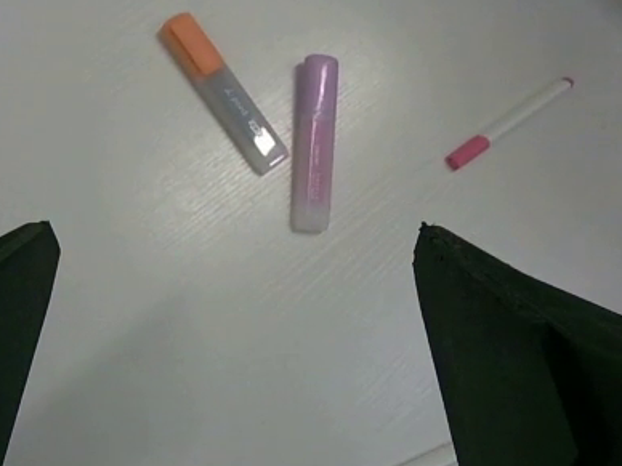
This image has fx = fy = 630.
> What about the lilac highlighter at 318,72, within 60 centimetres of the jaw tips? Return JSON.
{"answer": true}
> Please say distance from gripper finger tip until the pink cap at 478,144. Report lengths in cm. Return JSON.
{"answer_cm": 34.6}
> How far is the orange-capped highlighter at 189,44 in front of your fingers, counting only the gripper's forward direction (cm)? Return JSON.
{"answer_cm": 23.9}
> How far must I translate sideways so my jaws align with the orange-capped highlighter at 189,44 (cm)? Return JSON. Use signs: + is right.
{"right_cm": -3.5}
